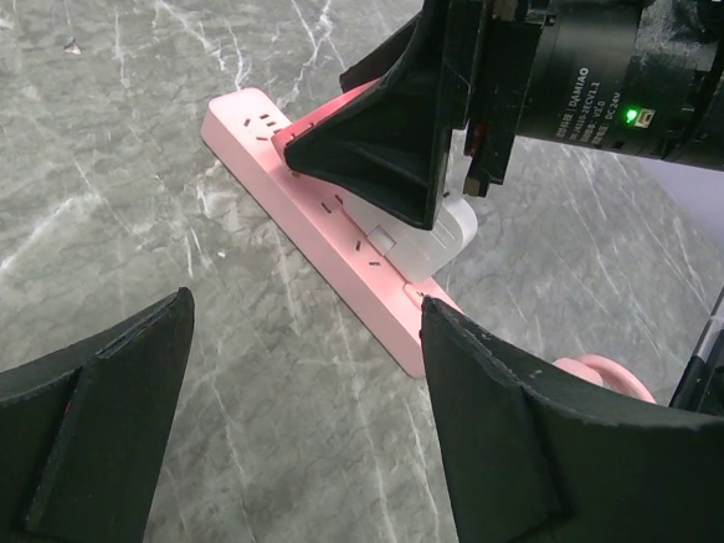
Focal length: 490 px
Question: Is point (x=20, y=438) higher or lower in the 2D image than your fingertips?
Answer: lower

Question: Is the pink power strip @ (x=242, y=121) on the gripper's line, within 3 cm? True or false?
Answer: false

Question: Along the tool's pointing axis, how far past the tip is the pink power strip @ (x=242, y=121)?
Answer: 0.157 m

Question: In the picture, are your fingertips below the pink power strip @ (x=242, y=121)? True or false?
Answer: true

